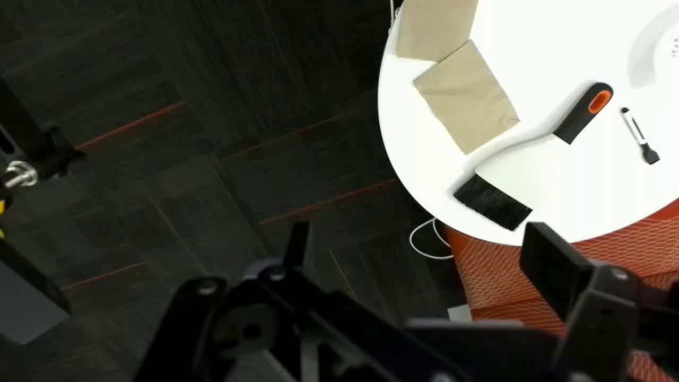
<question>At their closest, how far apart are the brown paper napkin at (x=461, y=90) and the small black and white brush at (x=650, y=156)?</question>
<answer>About 6 inches.</answer>
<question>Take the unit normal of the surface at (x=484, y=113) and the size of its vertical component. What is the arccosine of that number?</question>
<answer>About 1 degree.</answer>
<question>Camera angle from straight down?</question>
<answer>About 29 degrees.</answer>
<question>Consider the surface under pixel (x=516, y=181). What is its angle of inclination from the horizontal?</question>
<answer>About 3 degrees.</answer>
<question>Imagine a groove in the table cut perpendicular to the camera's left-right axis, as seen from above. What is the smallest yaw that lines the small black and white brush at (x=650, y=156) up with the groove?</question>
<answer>About 47 degrees.</answer>
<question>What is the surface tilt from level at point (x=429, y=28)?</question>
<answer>About 3 degrees.</answer>
